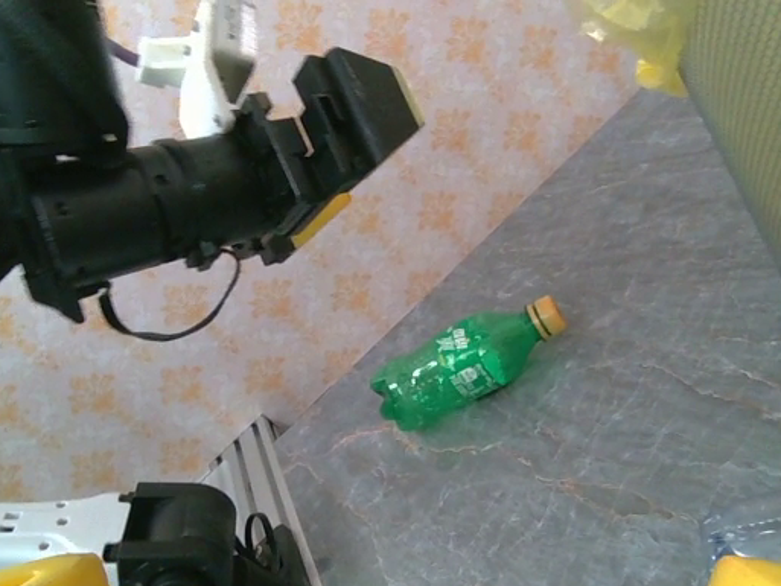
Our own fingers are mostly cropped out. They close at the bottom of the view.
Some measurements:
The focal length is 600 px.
### Need the left-right offset of the green bottle wrt the fingertips. Use a full sentence.
The horizontal offset in the image from the tool tip to the green bottle is 0.05 m to the right.

### Advance the TCP 0.5 m along its approach direction: would it remain short of the green bottle?
nope

